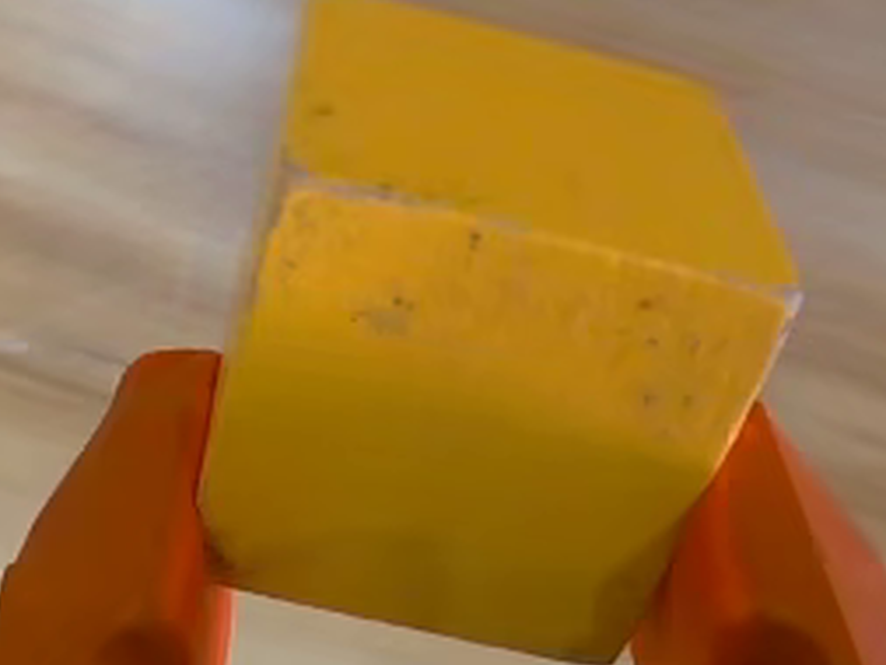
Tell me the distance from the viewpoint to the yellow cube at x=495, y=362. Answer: 10.9 centimeters
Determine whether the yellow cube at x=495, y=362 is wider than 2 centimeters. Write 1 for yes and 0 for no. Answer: 1
